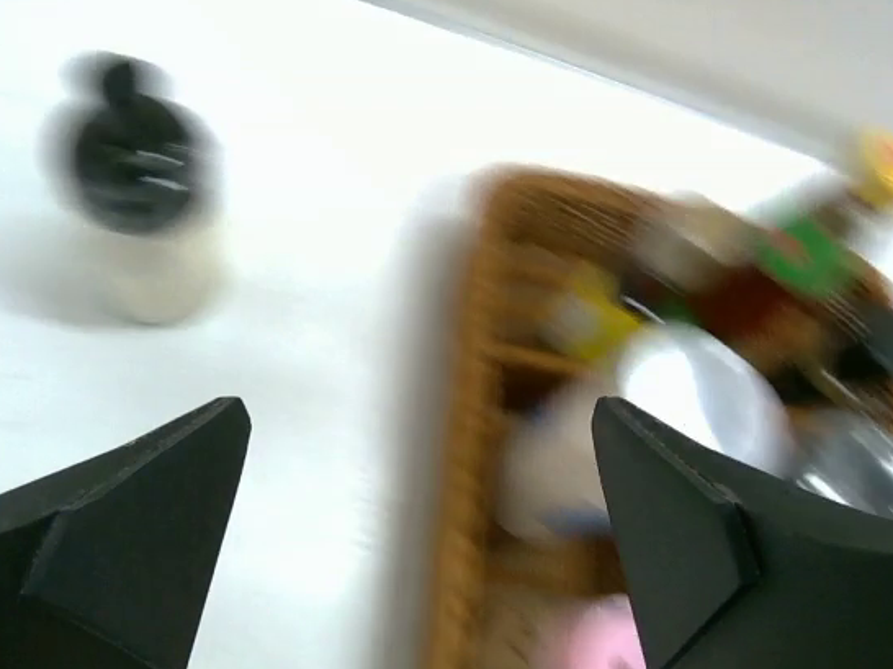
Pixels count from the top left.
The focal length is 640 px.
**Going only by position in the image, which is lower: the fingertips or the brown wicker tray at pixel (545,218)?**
The fingertips are lower in the image.

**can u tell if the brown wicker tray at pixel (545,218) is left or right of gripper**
Right, that's it.

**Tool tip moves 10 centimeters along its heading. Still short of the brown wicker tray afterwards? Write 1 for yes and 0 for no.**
1

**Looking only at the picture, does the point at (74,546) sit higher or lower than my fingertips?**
In the picture, the point at (74,546) appears lower than the fingertips.

